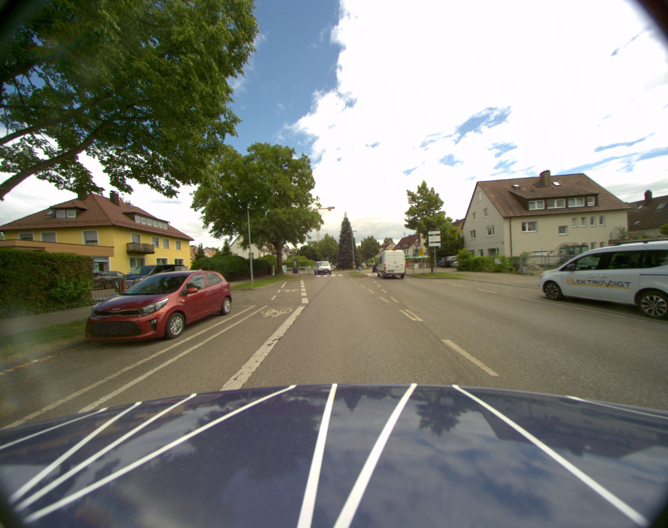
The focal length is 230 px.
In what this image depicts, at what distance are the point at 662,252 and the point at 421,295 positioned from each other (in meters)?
7.02

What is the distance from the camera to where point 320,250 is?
75.5 metres

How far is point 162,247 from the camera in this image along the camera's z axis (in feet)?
107

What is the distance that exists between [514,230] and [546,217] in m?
4.03

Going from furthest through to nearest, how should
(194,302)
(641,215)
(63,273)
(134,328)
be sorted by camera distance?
(641,215)
(63,273)
(194,302)
(134,328)

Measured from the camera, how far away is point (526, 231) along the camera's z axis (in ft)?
96.6

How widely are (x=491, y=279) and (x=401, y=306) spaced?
39.5ft

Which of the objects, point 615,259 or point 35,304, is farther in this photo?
point 35,304

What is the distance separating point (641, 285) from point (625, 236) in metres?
35.1

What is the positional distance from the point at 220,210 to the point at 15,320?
15.8 metres

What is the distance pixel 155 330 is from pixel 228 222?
68.0 feet

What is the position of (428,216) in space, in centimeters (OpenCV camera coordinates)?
(905, -487, 2274)

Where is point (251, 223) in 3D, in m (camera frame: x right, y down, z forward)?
(-8.06, -4.11, 22.62)

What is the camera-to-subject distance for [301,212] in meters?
23.8

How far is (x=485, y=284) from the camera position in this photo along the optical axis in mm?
14881

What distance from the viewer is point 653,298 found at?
5.39 m

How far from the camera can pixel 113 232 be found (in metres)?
25.1

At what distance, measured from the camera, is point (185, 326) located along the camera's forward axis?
558cm

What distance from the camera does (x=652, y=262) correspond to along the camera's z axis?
5.56m

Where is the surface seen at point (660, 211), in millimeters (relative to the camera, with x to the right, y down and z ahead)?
(43837, -7429, 31599)

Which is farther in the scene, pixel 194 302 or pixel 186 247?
pixel 186 247

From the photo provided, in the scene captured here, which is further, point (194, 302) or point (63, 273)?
point (63, 273)

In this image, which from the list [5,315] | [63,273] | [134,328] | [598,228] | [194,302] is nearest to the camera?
[134,328]
